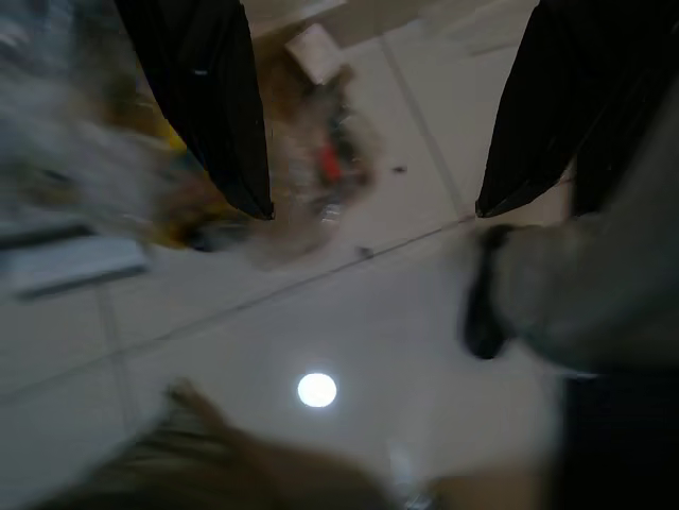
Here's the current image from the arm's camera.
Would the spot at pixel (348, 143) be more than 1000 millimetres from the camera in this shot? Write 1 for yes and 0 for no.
0
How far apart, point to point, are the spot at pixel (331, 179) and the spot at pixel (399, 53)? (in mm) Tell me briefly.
Close to 247 millimetres.
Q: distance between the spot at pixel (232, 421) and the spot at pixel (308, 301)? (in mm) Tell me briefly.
Best guess: 203 millimetres.
